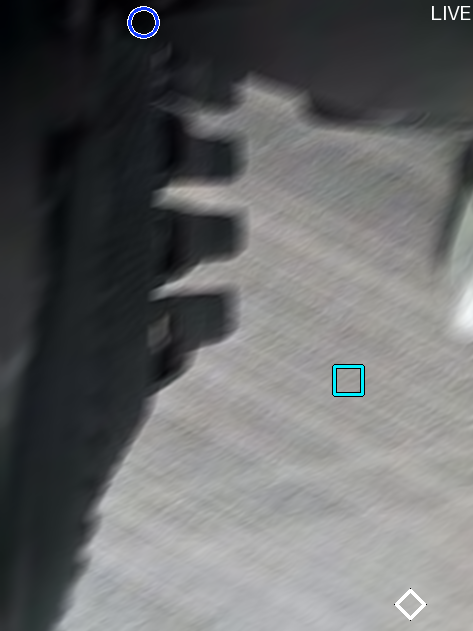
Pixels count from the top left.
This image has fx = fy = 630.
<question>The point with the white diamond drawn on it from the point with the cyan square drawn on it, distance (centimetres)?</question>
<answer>The straight-line distance between the point with the white diamond drawn on it and the point with the cyan square drawn on it is 20.8cm.</answer>
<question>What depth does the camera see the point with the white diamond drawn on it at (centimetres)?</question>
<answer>Looking through the camera, the point with the white diamond drawn on it is about 63.2cm away.</answer>
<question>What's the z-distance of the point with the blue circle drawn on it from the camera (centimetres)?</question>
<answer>The point with the blue circle drawn on it lies at roughly 5.5cm from the camera.</answer>
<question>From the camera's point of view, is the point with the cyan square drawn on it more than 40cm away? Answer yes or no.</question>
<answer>Yes</answer>
